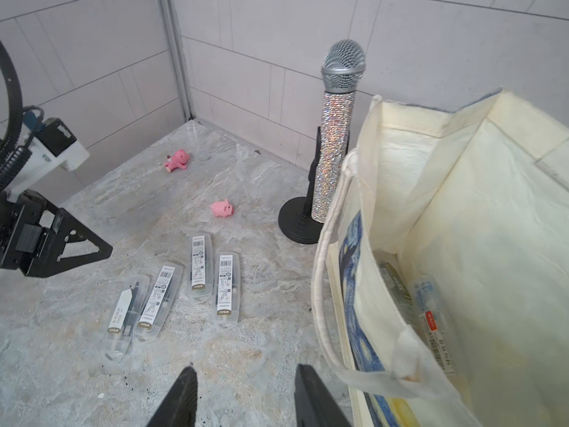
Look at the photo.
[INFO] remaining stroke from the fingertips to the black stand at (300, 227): 16.3 inches
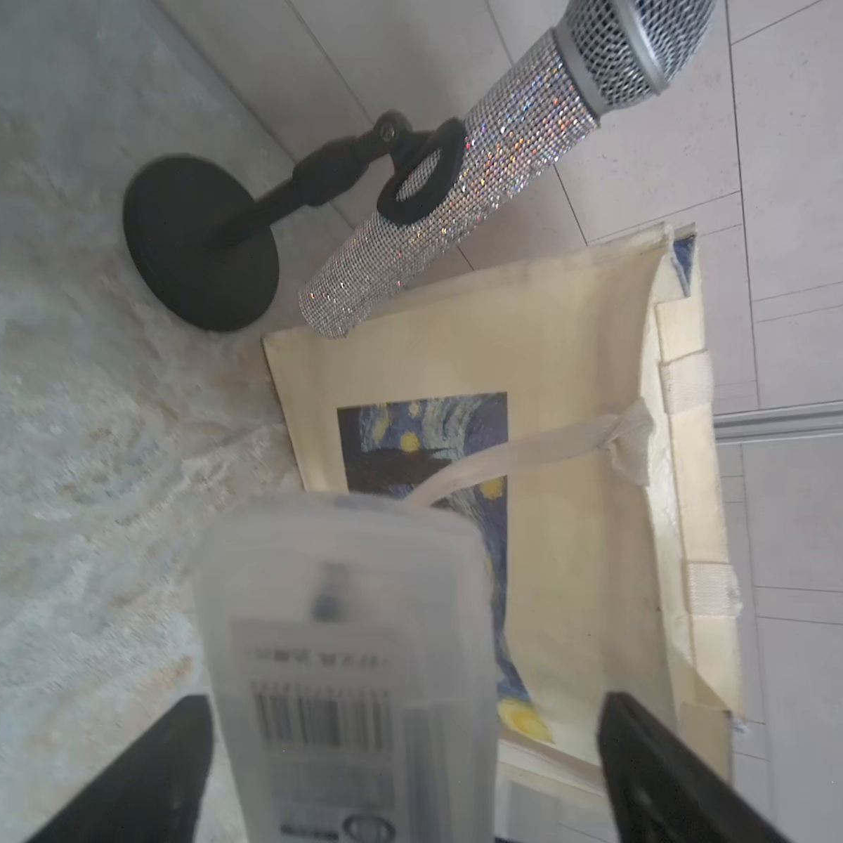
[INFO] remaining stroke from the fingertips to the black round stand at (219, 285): 11.1 inches
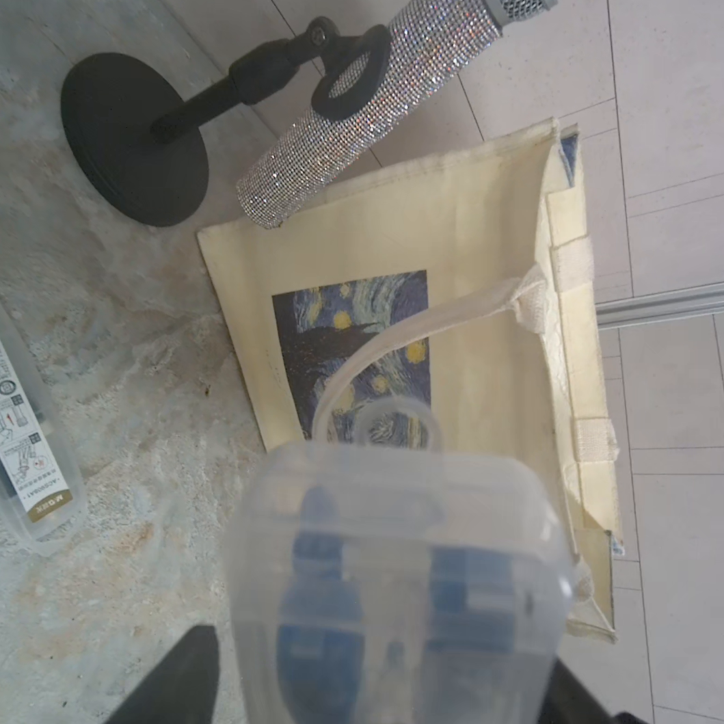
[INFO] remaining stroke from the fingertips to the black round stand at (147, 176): 11.9 inches
